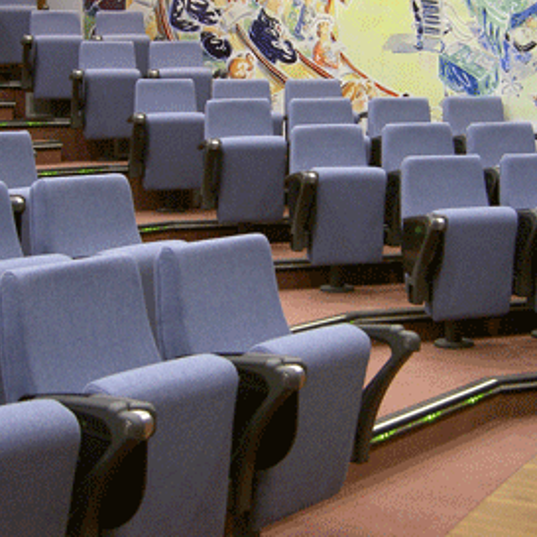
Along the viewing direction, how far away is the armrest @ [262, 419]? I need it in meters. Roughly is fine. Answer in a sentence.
It's roughly 4.4 metres from the lens.
